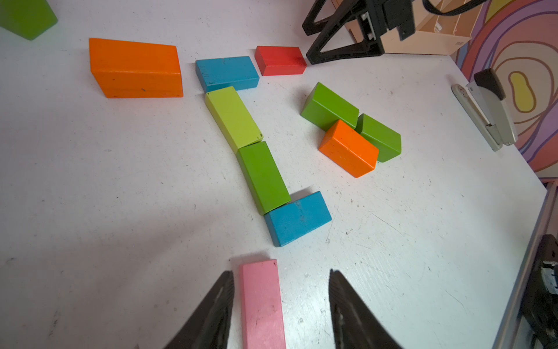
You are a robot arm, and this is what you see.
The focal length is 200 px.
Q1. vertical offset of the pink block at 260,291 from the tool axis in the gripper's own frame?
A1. Go 5.3 centimeters down.

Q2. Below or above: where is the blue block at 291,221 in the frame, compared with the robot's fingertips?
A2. In the frame, the blue block at 291,221 is above the robot's fingertips.

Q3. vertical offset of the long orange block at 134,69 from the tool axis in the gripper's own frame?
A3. Go 8.6 centimeters up.

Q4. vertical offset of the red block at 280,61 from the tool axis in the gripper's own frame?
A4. Go 9.3 centimeters up.

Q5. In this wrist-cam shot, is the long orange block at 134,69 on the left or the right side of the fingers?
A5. Left, I think.

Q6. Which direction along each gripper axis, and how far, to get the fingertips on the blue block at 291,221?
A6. Move 1.0 centimeters to the right, 2.7 centimeters down and 7.4 centimeters forward.

